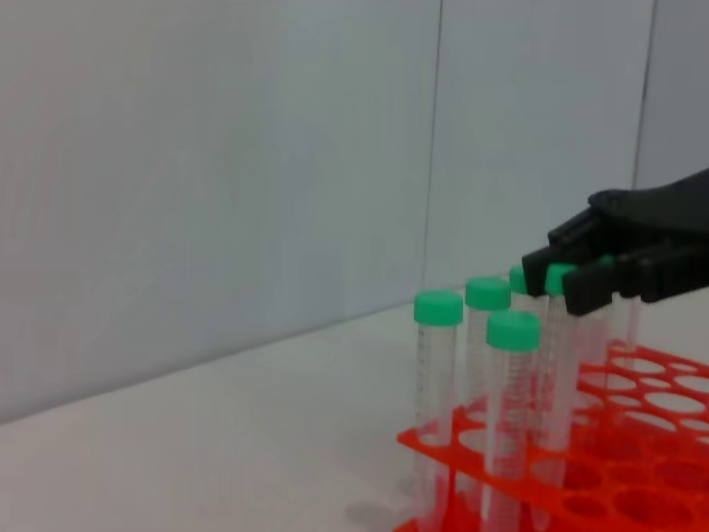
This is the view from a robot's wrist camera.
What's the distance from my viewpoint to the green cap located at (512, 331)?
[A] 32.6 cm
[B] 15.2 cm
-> A
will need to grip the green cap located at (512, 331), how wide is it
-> 2.0 cm
